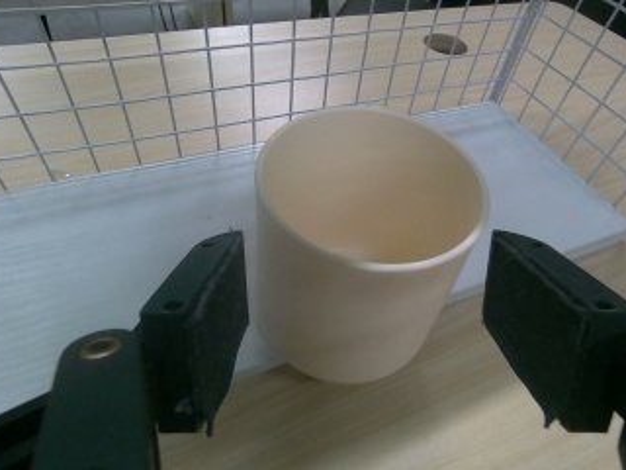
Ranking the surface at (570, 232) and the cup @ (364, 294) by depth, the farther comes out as the surface at (570, 232).
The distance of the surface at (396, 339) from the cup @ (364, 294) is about 4 cm.
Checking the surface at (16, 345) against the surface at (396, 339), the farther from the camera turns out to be the surface at (16, 345).
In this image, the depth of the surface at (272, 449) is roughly 19 cm.
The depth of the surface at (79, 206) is 25 cm.
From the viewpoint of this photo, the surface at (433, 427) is 20 cm away.
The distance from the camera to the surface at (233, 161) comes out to 28 cm.
